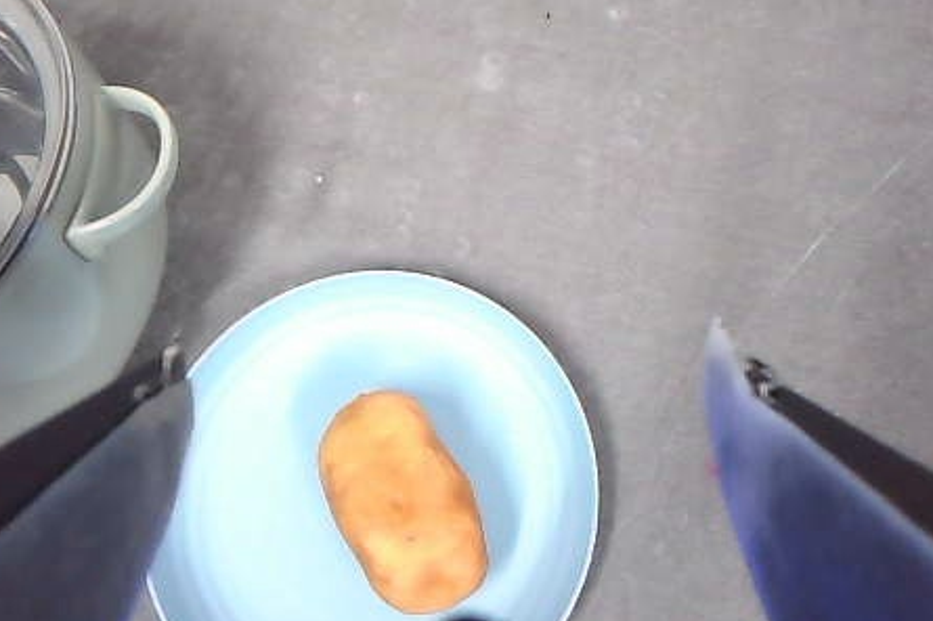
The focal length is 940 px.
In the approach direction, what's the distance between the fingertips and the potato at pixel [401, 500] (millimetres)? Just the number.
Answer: 194
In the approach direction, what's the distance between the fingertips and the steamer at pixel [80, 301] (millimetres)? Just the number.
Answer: 225
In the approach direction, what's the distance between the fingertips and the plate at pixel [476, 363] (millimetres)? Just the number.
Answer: 281
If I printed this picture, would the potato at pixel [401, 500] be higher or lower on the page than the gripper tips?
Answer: lower
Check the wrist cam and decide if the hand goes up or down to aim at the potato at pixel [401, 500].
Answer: down
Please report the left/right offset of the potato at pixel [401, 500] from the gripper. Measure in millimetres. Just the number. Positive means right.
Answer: -20
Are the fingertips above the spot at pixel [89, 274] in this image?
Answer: no
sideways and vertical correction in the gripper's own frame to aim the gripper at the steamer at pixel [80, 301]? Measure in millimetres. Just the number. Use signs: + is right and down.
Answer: (-149, 107)
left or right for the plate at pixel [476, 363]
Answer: right
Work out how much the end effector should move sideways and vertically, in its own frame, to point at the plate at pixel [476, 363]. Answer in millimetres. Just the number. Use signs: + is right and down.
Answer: (12, 171)
